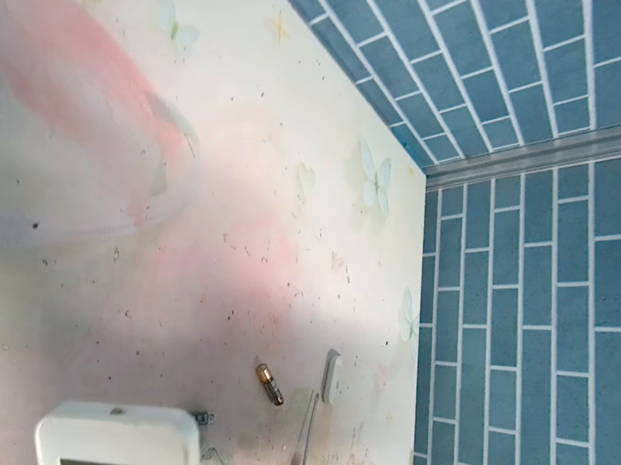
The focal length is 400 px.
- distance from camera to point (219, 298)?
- around 31.9 cm
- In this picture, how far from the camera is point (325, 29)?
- around 54.3 cm
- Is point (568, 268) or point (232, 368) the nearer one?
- point (232, 368)
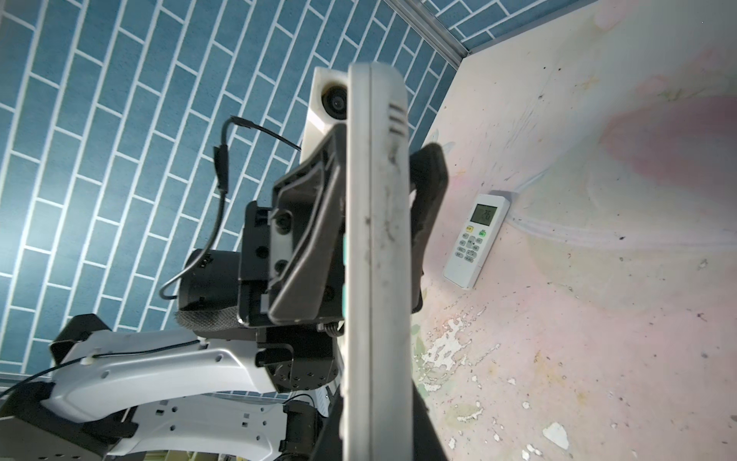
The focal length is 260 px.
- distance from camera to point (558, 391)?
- around 24.8 cm
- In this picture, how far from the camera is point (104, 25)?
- around 43.1 cm
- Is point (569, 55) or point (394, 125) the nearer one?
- point (394, 125)
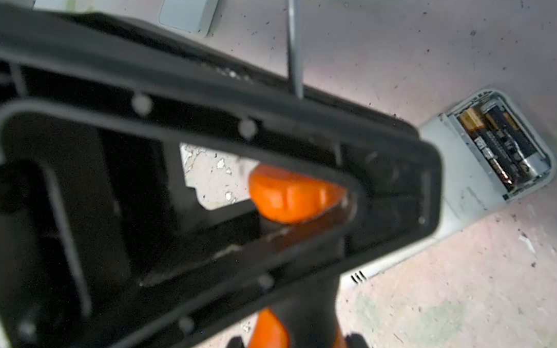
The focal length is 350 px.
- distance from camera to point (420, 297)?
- around 20.1 cm
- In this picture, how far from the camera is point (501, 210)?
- around 18.2 cm
